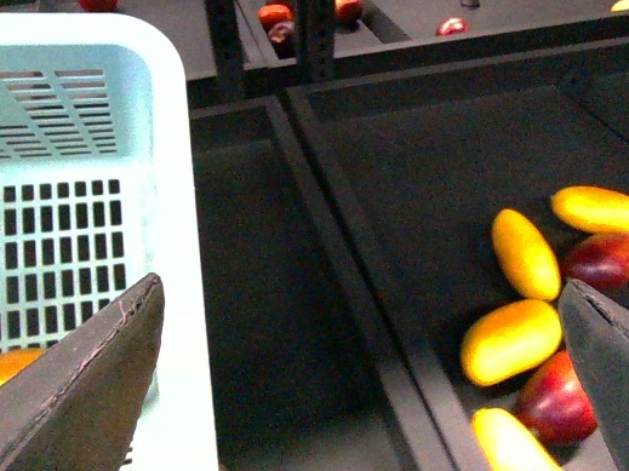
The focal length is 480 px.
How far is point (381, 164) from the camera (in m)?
0.746
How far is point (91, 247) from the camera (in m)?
0.397
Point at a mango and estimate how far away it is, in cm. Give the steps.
Pixel: (513, 338)
Edges: (496, 309), (522, 371)
Apparent size = sqrt((522 - 496)^2 + (371 - 309)^2) = 67 px
Physical size: about 6.3 cm
Depth = focal length * physical size / apparent size = 480 * 6.3 / 67 = 45.1 cm
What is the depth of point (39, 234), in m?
0.392
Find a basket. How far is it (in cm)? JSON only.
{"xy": [63, 185], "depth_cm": 40.1}
